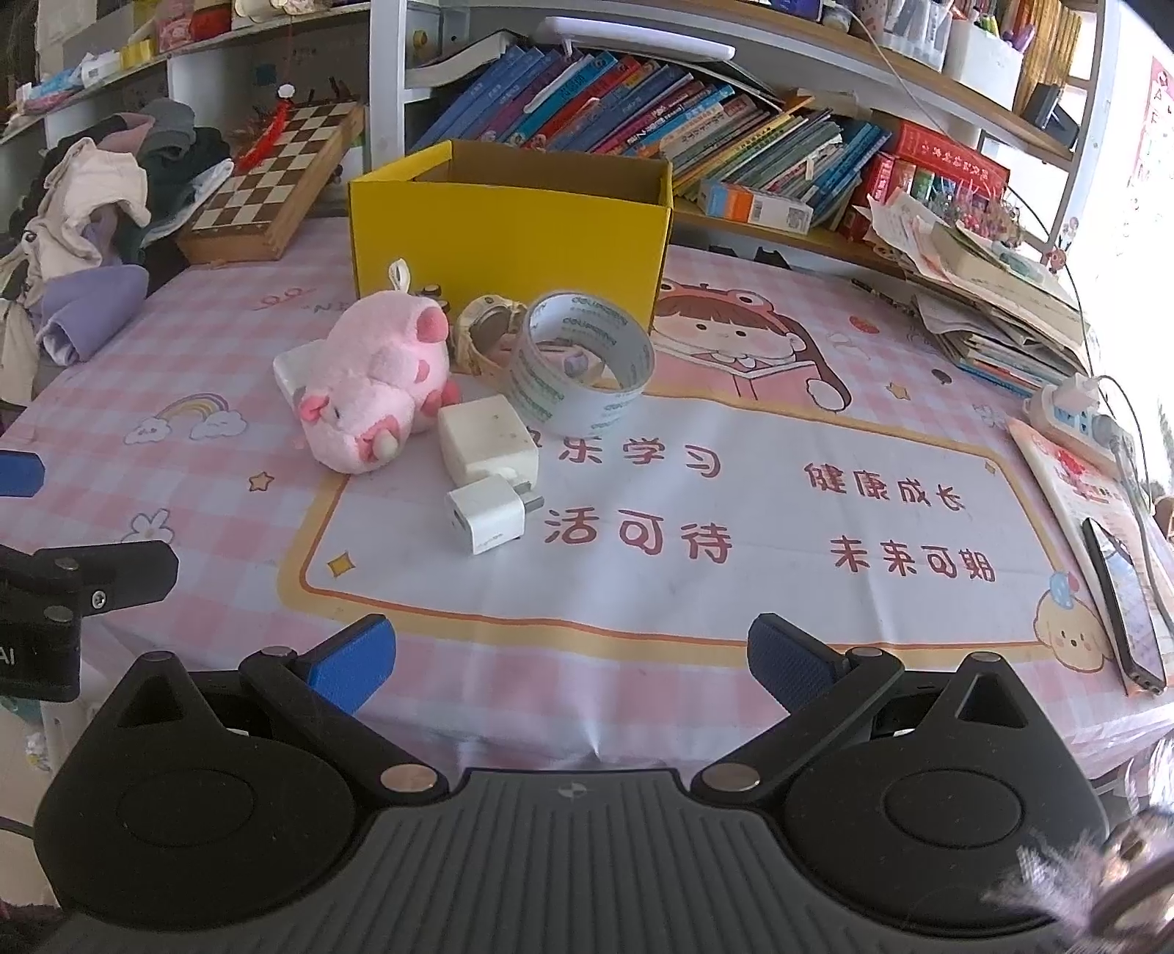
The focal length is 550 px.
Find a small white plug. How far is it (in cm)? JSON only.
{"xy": [487, 523], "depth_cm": 24.8}
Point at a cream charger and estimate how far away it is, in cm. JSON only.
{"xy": [487, 439], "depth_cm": 27.9}
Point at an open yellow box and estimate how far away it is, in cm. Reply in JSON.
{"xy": [513, 219], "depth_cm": 34.6}
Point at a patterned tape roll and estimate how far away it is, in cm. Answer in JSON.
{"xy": [487, 335], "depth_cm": 36.6}
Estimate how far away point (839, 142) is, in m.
0.56
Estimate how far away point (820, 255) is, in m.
0.63
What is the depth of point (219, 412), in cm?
32.0
